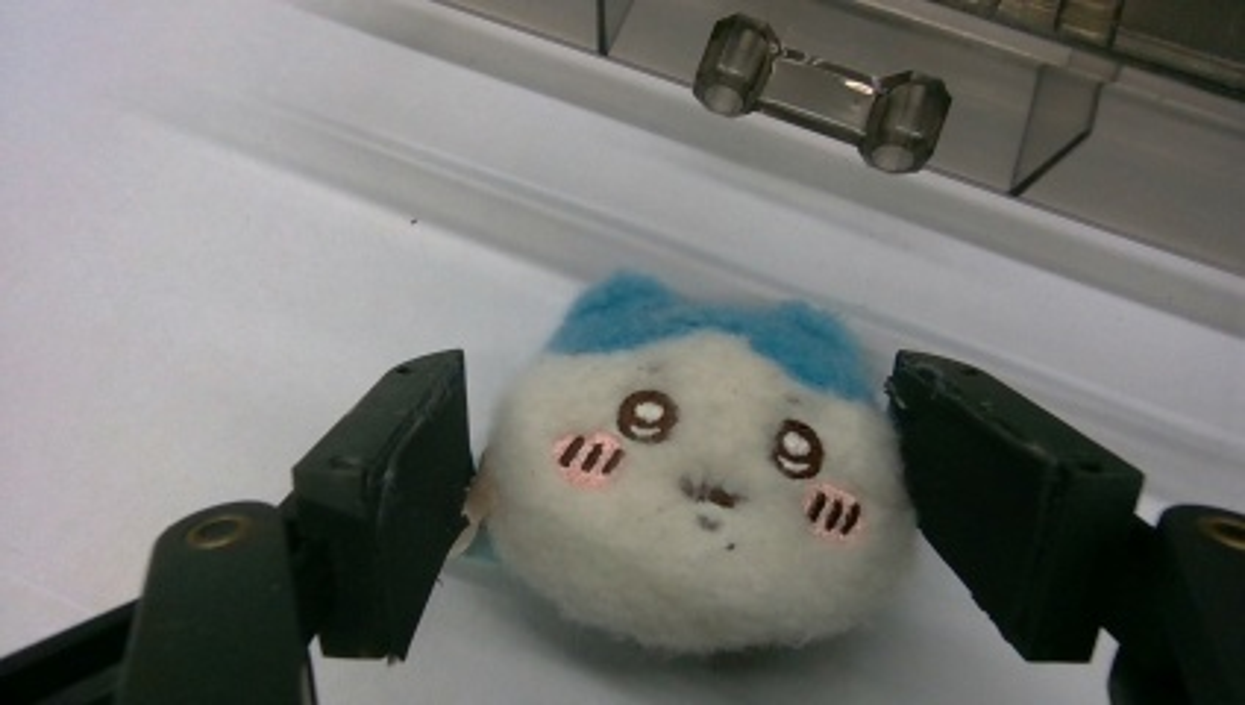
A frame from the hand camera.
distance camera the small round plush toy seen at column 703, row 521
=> approximately 7.9 cm
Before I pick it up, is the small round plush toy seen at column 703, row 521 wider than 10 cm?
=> no
